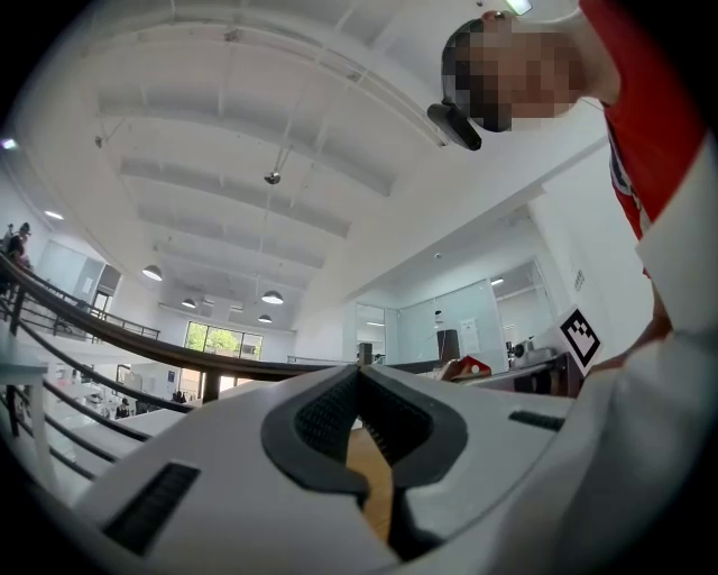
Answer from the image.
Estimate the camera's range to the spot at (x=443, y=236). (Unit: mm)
Approx. 1621 mm
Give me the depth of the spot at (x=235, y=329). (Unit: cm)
Approx. 602.6 cm
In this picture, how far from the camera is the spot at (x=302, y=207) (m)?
Approx. 3.153 m
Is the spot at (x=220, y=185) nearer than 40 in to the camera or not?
No
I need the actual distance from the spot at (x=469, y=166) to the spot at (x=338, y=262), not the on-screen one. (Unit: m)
Approx. 3.111 m
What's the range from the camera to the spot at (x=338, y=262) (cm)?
Approx. 392.7 cm
